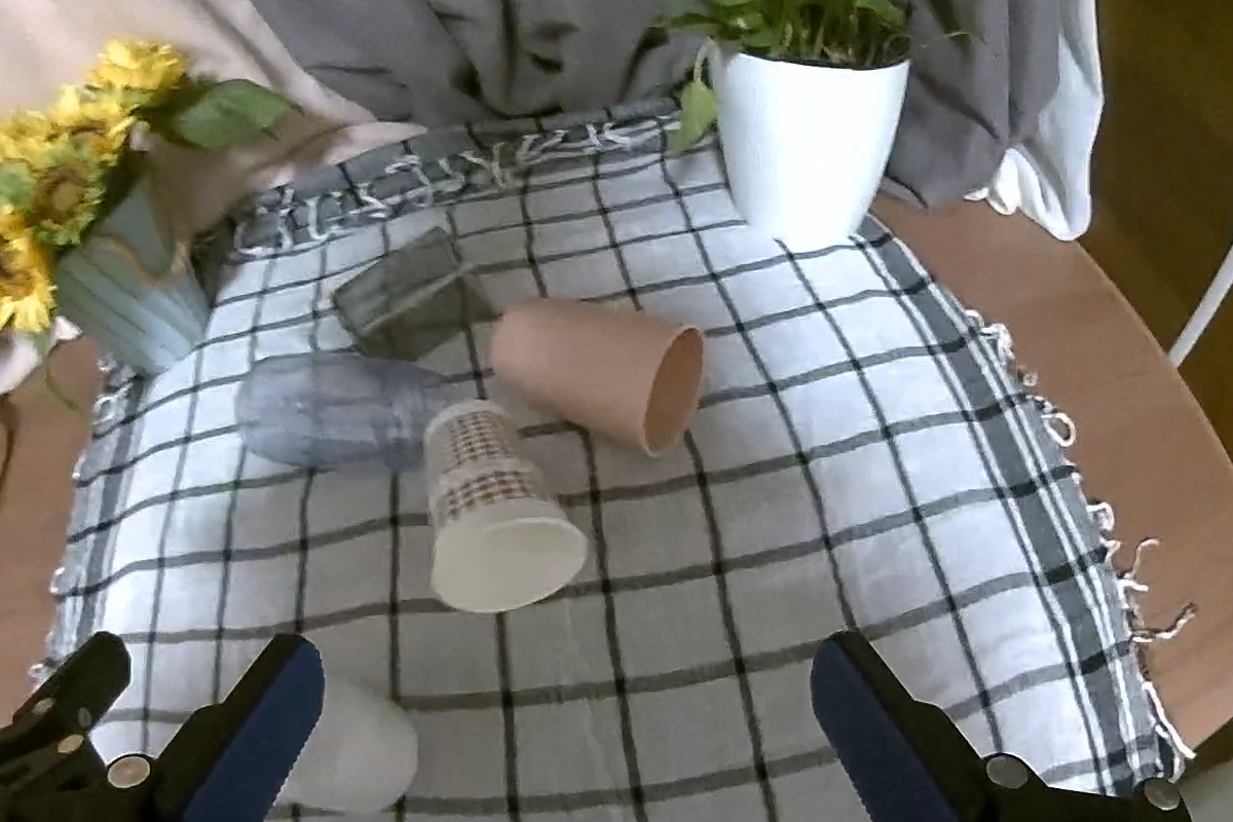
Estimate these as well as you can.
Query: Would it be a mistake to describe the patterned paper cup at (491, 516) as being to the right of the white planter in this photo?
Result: yes
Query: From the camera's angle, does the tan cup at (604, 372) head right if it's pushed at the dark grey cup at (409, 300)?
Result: no
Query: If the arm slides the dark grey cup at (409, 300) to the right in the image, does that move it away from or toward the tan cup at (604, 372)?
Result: toward
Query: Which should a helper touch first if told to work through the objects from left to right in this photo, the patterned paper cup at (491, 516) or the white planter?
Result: the patterned paper cup
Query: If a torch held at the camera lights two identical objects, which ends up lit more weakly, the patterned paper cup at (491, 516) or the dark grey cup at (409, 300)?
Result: the dark grey cup
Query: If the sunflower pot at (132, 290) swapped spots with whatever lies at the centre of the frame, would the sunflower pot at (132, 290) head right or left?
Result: right
